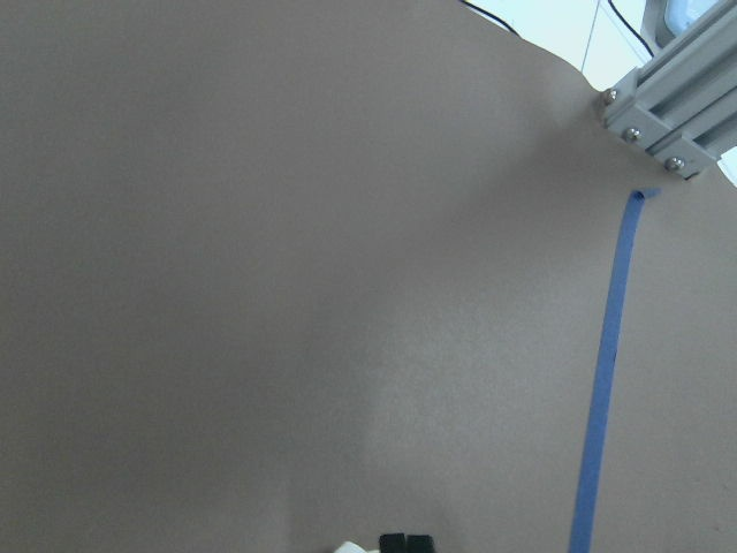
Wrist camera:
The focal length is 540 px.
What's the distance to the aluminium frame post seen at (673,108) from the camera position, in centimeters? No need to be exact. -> 29 centimeters
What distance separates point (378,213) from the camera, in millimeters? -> 236 millimeters
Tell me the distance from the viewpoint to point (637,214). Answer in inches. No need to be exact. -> 12 inches
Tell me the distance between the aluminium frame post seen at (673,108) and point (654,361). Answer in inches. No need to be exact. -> 5 inches
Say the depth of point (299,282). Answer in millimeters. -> 211 millimeters
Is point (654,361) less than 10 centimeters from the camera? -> No
